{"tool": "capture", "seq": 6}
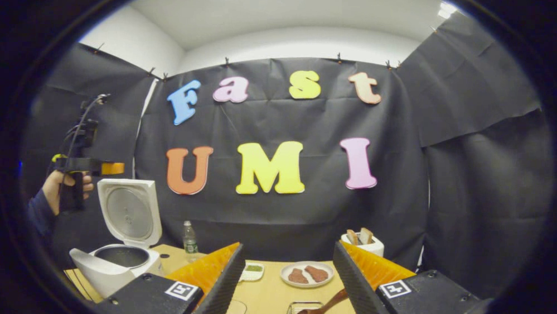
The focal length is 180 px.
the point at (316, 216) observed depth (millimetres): 841
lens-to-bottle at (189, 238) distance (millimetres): 641
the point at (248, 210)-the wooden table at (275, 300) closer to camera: wooden table at (275, 300)
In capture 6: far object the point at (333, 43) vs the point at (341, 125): point at (333, 43)
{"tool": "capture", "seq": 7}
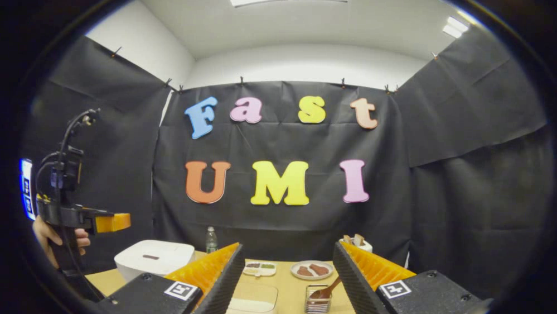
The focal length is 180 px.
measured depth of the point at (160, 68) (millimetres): 1525
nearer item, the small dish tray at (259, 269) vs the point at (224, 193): small dish tray at (259, 269)
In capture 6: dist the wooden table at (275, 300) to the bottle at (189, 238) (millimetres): 476
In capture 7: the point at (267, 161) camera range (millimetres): 1194
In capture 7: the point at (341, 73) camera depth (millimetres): 1871
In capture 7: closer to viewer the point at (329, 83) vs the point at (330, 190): point at (330, 190)
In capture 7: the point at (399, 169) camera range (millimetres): 1076
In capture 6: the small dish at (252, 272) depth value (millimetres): 563
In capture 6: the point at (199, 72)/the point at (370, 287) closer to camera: point at (370, 287)
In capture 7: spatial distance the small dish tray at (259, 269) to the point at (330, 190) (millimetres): 682
